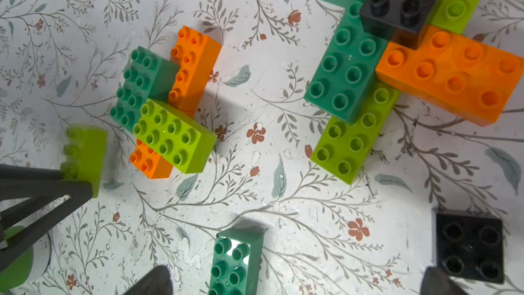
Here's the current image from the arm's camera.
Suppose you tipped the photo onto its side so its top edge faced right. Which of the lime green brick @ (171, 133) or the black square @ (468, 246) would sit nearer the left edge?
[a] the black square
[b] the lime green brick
[a] the black square

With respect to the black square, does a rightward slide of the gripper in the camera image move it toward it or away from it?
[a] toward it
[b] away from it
[a] toward it

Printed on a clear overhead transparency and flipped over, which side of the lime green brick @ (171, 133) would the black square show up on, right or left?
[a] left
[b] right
[a] left

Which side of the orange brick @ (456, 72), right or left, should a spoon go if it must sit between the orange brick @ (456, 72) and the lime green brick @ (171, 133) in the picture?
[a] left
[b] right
[a] left

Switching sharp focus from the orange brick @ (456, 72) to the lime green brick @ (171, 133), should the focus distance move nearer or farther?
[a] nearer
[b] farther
[b] farther

